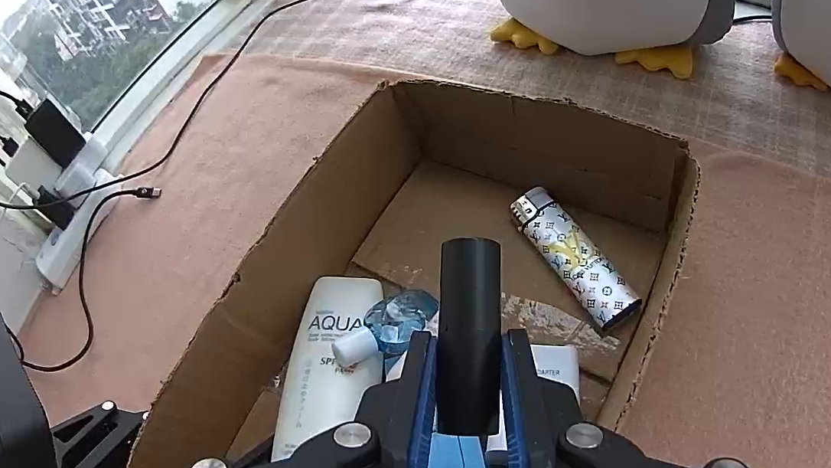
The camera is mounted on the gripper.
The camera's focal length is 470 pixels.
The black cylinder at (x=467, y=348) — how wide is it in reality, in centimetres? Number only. 1.6
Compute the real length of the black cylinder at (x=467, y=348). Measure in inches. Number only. 2.0
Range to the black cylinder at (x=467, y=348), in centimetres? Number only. 11.3
